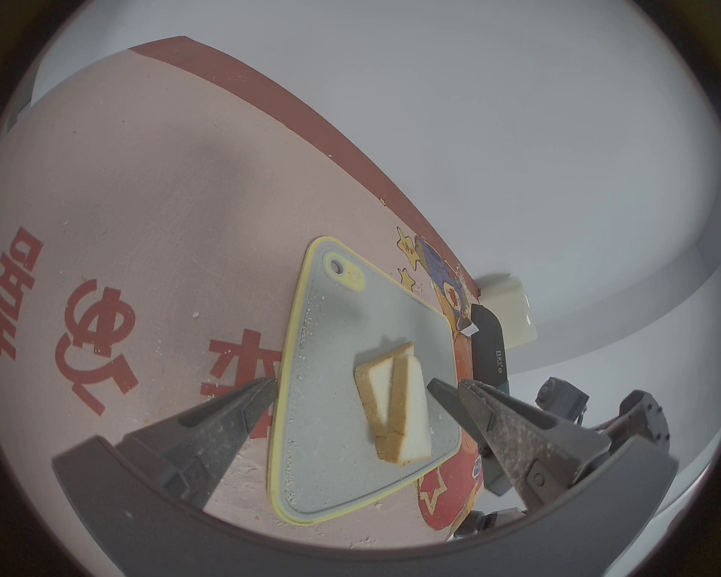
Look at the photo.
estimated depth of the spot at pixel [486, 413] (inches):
2.6
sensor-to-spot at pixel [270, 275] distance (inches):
4.5
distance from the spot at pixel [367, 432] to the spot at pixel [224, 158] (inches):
8.6
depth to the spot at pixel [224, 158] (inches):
4.4
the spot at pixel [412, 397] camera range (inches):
5.0
